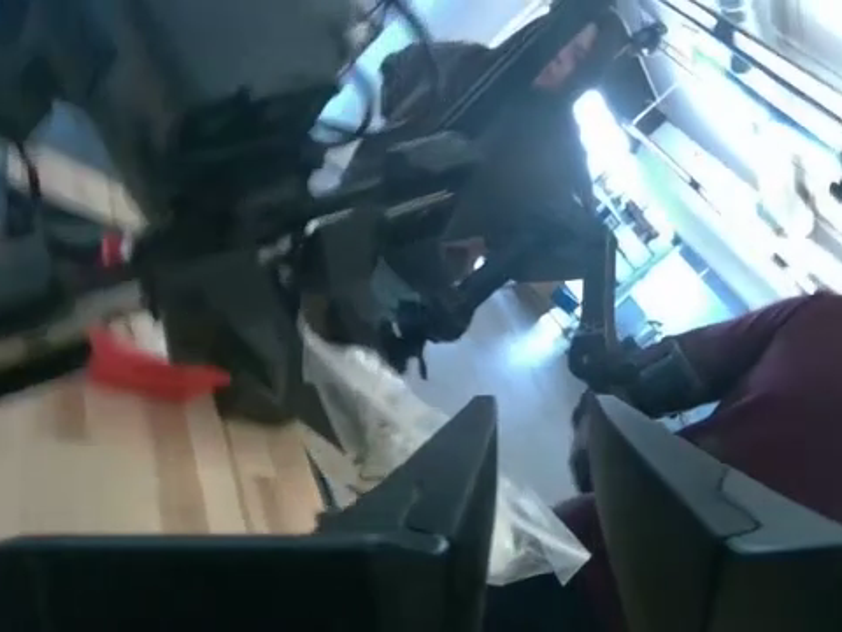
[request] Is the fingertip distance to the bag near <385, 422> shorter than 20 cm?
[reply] yes
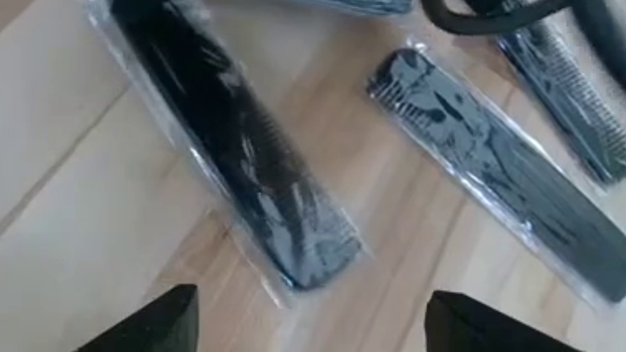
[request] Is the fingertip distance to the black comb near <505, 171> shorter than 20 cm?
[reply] yes
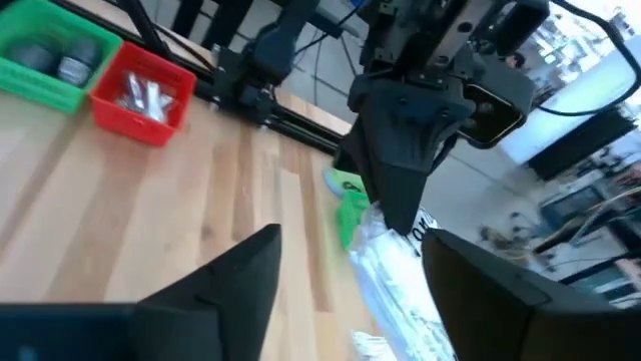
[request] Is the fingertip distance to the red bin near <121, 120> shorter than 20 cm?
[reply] no
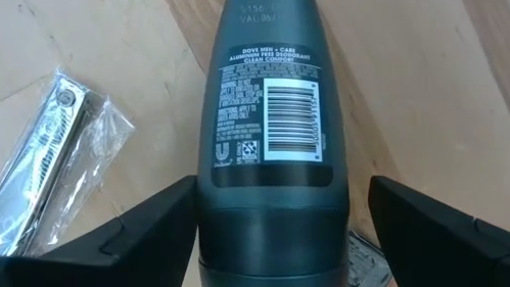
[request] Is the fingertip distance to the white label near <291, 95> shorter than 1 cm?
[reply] no
